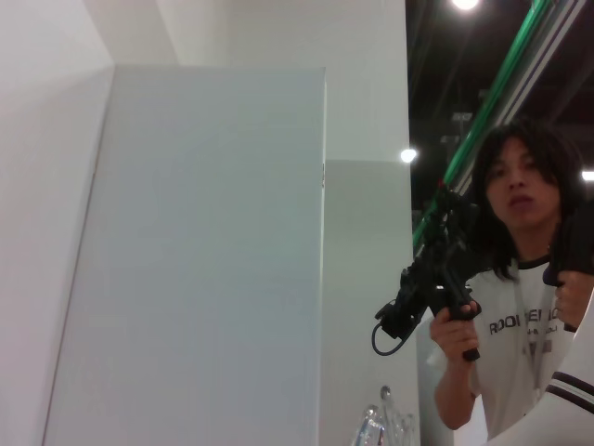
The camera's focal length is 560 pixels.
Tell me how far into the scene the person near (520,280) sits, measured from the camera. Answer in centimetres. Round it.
113 centimetres.
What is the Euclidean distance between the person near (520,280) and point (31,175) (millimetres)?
895 millimetres.
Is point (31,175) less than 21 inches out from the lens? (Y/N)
N.
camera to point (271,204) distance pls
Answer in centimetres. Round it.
93 centimetres.
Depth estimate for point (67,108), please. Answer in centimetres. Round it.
86 centimetres.
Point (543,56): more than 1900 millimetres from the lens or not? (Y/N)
Y.
